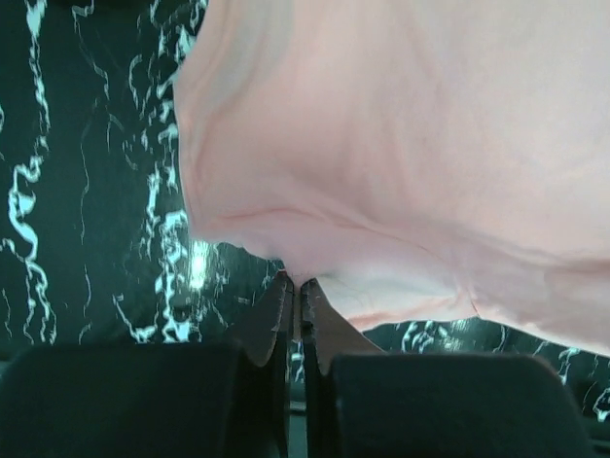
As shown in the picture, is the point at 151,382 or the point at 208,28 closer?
the point at 151,382

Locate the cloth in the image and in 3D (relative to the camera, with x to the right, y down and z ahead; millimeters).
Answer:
(400,142), at (82, -74, 327)

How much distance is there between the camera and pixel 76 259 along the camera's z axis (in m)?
0.354

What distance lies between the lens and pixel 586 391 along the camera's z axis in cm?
40.8

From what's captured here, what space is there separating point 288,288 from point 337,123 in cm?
22.9

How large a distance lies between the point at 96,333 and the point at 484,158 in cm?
40.3

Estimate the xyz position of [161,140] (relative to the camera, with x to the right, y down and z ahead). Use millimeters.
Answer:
(-125, -77, 331)

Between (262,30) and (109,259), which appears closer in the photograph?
(262,30)

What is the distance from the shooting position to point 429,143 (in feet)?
1.077

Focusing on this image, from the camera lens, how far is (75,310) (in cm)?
36.6

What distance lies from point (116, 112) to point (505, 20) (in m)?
0.335

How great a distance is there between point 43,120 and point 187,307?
0.209m

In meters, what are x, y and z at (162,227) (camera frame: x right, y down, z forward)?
(-0.131, -0.002, 0.349)

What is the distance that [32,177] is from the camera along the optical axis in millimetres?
335

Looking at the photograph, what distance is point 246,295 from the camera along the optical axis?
368 mm

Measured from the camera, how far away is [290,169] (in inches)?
13.04

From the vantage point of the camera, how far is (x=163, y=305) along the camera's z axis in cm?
36.8
